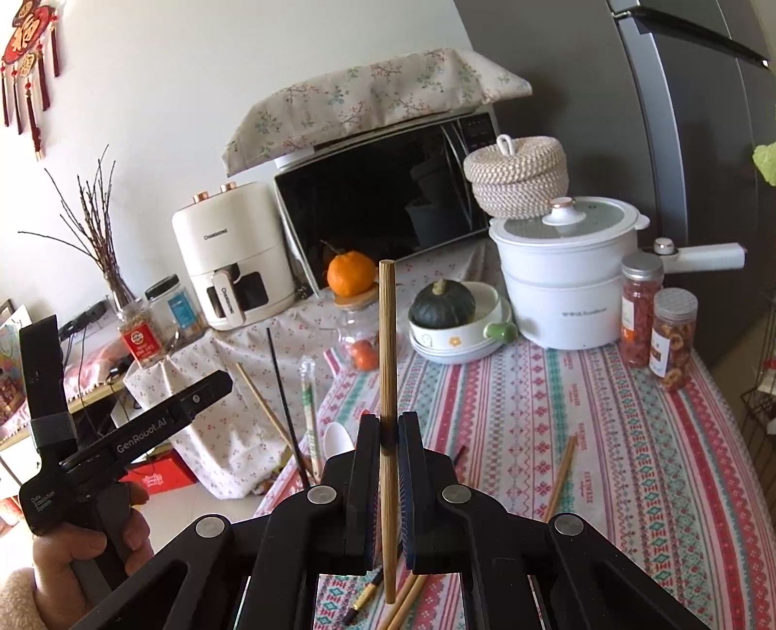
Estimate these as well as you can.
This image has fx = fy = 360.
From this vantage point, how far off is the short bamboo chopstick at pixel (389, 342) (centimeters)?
Looks like 13.2 cm.
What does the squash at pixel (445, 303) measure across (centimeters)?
Roughly 10.0 cm.
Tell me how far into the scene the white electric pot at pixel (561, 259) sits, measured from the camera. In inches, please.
Maybe 16.3 in.
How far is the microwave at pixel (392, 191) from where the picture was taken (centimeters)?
Roughly 66.5 cm from the viewpoint.
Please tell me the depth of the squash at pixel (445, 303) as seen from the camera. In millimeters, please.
About 546 mm from the camera.
